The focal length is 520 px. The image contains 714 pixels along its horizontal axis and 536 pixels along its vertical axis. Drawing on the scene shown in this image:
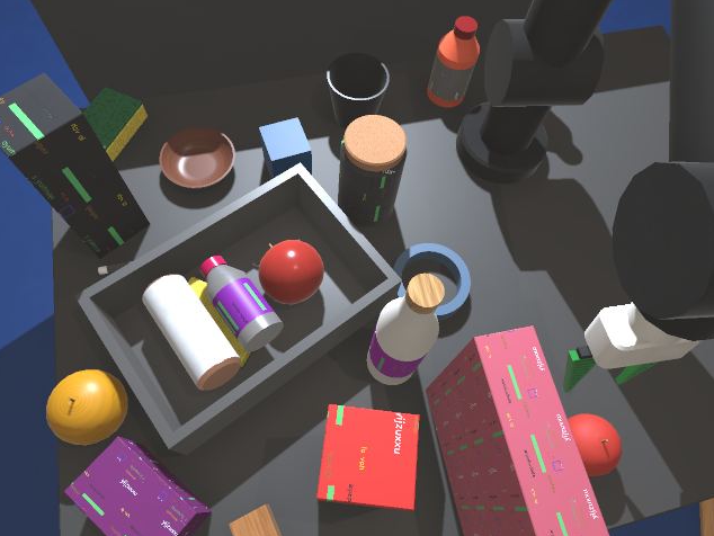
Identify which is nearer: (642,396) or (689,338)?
(689,338)

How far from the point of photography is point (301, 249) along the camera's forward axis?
23.80 inches

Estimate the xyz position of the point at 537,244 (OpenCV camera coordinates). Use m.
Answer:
(0.248, -0.032, 0.716)

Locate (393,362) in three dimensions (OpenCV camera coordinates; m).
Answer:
(0.037, 0.095, 0.530)

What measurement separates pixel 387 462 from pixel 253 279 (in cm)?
34.0

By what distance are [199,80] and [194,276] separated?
0.536m

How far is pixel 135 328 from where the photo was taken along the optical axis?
0.629 m

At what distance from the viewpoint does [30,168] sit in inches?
19.48

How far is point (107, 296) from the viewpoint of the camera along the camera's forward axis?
58.8 centimetres

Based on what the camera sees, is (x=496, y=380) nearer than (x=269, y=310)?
Yes

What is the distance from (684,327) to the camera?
357 millimetres

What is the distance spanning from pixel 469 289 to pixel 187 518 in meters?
0.400

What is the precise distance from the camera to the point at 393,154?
588mm

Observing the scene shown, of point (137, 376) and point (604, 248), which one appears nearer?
point (137, 376)

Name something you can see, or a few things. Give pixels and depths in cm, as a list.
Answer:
- block (285, 146): 67.3 cm
- box (369, 458): 39.1 cm
- cup (356, 83): 77.2 cm

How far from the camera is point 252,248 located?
26.89 inches

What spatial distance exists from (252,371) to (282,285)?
11.1cm

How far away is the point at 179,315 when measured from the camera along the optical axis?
56.6cm
